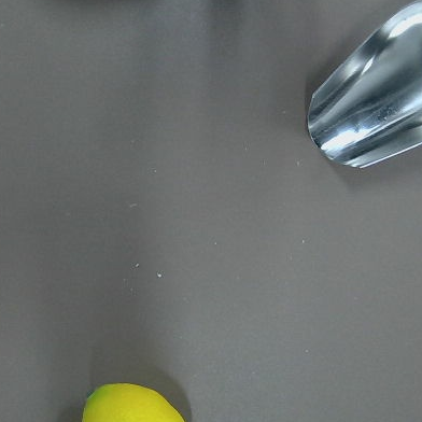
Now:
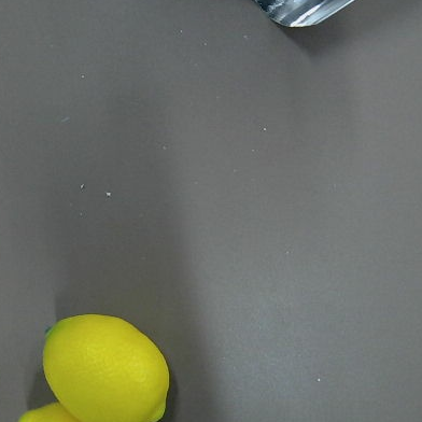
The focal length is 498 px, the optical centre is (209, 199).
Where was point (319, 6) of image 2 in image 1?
[362, 154]
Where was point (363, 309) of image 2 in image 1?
[364, 408]
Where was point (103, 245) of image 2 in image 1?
[147, 321]
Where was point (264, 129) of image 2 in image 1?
[302, 241]
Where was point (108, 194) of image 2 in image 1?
[159, 275]
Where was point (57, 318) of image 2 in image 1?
[91, 382]
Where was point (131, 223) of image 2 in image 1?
[175, 304]
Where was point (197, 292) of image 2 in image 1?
[224, 374]
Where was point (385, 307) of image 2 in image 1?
[383, 408]
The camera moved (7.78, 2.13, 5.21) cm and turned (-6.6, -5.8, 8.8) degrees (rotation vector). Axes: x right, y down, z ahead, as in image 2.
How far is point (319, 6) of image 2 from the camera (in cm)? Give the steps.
In image 1: (362, 154)
Lens distortion: small
Corrected for the turn = (362, 154) rotated by (6.6, 5.8, -8.8) degrees = (409, 64)
Parallax in x = 409 - 319 = 90 px
Pixels from centre = 409 - 209 = 200 px
Depth = (focal length * move right - pixels from centre * move ahead) / parallax = (498 * 7.78 - 200 * 5.21) / 90 = (3874.44 - 1042) / 90 = 2832.44 / 90 = 31.5 cm
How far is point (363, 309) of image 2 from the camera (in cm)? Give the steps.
In image 1: (364, 408)
Lens distortion: small
Corrected for the turn = (364, 408) rotated by (6.6, 5.8, -8.8) degrees = (440, 321)
Parallax in x = 440 - 363 = 77 px
Pixels from centre = 440 - 209 = 231 px
Depth = (focal length * move right - pixels from centre * move ahead) / parallax = (498 * 7.78 - 231 * 5.21) / 77 = (3874.44 - 1203.51) / 77 = 2670.93 / 77 = 34.7 cm
